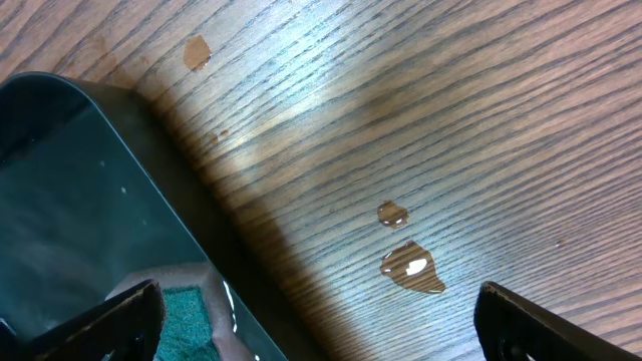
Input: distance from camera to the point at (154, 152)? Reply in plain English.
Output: That's 14.2 cm.
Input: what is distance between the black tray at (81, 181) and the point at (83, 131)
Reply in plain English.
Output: My estimate is 2.8 cm.
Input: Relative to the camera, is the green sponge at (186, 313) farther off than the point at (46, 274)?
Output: No.
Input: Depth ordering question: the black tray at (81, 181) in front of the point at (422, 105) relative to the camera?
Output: No.
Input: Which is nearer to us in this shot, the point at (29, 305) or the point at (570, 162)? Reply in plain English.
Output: The point at (570, 162) is closest.
